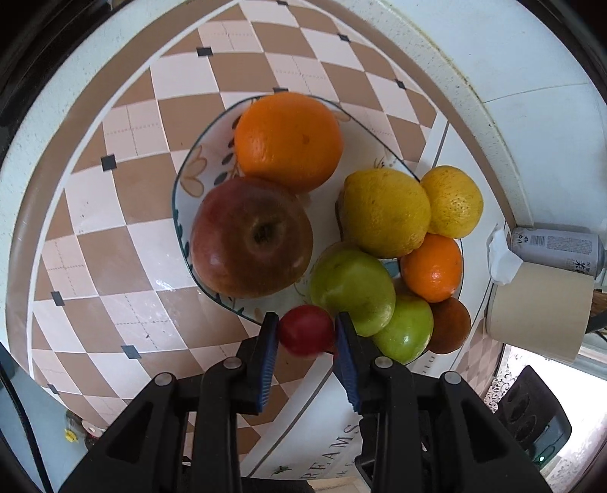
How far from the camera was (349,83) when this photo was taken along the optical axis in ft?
0.569

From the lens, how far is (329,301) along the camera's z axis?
0.442 ft

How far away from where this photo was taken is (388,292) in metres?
0.136

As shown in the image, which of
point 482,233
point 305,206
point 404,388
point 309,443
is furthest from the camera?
point 482,233

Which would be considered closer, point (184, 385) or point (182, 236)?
point (184, 385)

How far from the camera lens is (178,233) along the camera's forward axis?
11.8 cm

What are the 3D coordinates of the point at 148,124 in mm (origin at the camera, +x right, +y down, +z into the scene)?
(-116, -99, 123)

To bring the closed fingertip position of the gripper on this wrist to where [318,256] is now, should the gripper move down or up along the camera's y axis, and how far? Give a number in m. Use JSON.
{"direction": "up", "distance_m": 0.035}

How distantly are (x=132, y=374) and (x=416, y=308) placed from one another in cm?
23.8

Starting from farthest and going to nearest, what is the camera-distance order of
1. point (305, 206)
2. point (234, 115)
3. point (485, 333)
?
point (485, 333), point (305, 206), point (234, 115)

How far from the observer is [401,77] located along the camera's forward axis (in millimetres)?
194

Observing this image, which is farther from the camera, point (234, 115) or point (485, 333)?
point (485, 333)

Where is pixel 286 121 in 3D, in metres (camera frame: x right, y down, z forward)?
(-0.009, -0.067, 0.101)

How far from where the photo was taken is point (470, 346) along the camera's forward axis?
30.3 centimetres

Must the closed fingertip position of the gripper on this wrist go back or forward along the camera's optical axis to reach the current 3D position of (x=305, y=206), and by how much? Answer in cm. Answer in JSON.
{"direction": "forward", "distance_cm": 3.5}

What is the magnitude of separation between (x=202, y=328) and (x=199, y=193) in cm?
9.7

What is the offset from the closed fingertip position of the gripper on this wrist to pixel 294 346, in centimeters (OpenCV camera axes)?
(-0.5, 0.9, -2.2)

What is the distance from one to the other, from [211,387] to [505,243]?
1.452 feet

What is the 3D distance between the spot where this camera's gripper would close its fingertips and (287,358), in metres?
0.075

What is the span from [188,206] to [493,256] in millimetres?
400

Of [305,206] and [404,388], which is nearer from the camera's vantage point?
[404,388]

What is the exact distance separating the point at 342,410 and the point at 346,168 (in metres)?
0.243

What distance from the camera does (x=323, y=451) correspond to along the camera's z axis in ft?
0.713

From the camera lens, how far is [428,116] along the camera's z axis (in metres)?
0.212

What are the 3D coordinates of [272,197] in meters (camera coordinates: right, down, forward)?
(-0.014, -0.027, 0.100)

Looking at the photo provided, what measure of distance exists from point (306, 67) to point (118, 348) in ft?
0.945

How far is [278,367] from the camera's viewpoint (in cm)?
18.2
